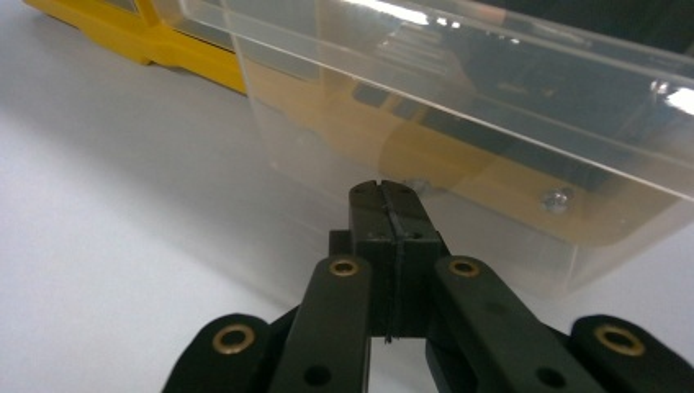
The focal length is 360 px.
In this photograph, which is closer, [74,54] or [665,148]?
[665,148]

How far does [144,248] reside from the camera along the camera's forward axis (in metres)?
0.152

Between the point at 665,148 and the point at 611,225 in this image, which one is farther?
the point at 611,225

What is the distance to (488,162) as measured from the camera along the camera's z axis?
0.447ft

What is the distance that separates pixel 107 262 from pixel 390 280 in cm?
12.9

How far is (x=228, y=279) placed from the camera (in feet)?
0.472

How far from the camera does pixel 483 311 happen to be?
0.199 feet

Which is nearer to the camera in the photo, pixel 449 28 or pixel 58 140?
pixel 449 28

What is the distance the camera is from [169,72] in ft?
0.725

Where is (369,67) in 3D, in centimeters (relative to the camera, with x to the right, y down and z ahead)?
(0.7, -4.0, 11.3)

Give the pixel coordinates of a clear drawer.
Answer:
(457, 140)

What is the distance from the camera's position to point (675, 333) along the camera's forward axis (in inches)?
5.12

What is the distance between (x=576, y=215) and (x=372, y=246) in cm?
9.4

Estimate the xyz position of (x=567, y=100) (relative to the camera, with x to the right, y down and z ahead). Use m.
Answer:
(0.055, -0.024, 0.088)

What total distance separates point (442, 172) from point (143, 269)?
0.429ft

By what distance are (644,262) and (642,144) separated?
0.088 m

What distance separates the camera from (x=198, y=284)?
14.3cm

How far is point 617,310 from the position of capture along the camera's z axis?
13.5cm
